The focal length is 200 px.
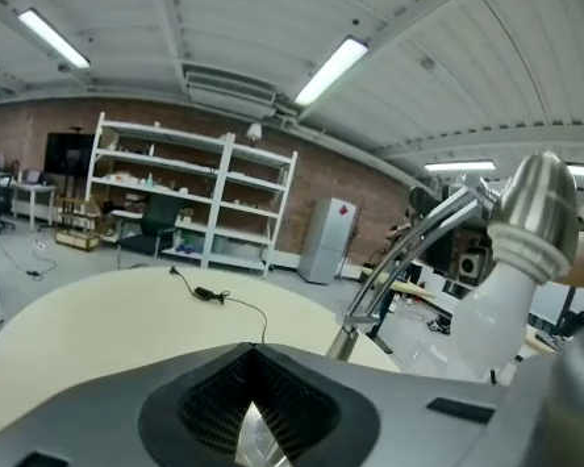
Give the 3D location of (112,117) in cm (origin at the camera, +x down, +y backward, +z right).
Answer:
(-206.1, -224.8, -287.9)

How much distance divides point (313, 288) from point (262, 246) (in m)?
1.14

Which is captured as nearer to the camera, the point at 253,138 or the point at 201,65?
the point at 201,65

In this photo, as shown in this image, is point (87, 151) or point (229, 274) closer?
point (229, 274)

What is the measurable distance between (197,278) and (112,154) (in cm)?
273.1

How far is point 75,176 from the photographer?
1.97 meters

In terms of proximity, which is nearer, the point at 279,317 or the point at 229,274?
the point at 279,317

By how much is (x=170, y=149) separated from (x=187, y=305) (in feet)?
10.38

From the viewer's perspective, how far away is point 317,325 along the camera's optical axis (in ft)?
2.05

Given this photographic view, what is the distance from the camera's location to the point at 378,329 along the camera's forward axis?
1951mm

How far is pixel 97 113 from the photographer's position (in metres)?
2.11

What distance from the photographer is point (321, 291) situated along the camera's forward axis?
10.673 ft

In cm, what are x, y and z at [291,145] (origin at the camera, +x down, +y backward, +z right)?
(-158.6, -347.8, 2.4)

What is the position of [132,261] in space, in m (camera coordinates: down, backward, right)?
(0.346, -2.062, -2.078)

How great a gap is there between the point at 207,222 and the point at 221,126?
5.409 ft

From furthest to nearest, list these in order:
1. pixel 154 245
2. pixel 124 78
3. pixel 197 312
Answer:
1. pixel 124 78
2. pixel 154 245
3. pixel 197 312

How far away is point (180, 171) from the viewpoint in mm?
2809

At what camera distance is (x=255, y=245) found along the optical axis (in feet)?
11.27

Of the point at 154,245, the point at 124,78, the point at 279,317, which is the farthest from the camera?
the point at 124,78

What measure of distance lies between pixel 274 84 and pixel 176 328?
3.04m

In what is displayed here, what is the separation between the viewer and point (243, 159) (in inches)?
125.95

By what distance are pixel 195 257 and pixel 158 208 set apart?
907mm

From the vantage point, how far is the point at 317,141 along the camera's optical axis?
3398 mm
